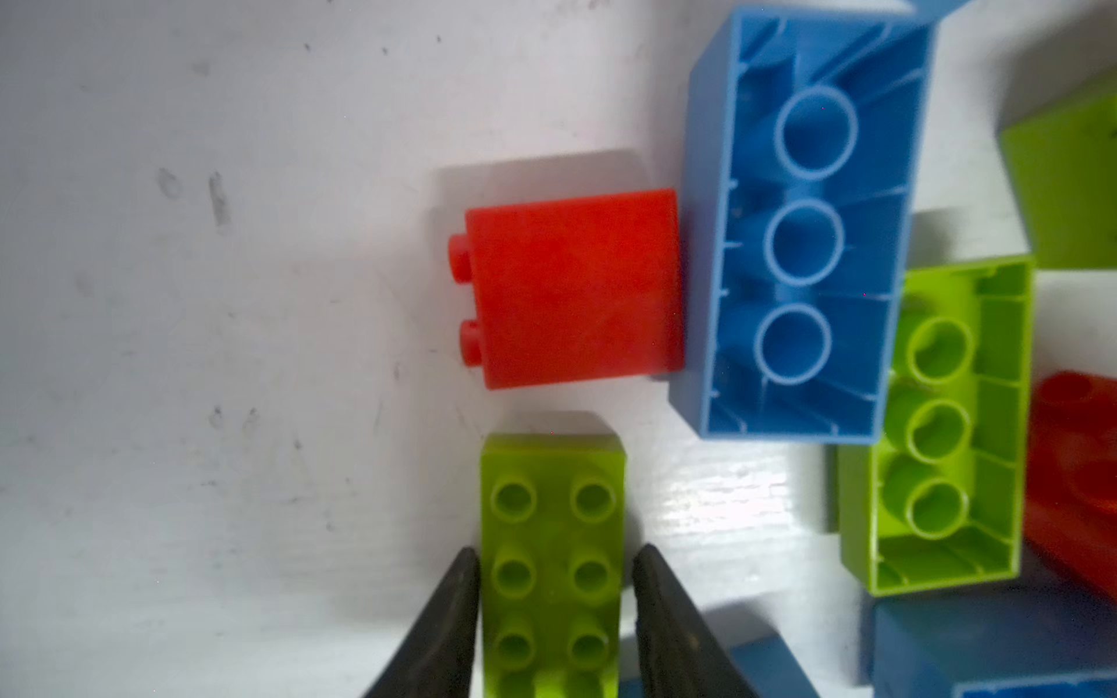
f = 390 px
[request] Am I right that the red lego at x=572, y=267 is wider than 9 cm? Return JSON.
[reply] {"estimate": false}
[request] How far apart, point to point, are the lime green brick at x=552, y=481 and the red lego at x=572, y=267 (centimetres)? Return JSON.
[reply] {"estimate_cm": 4.2}
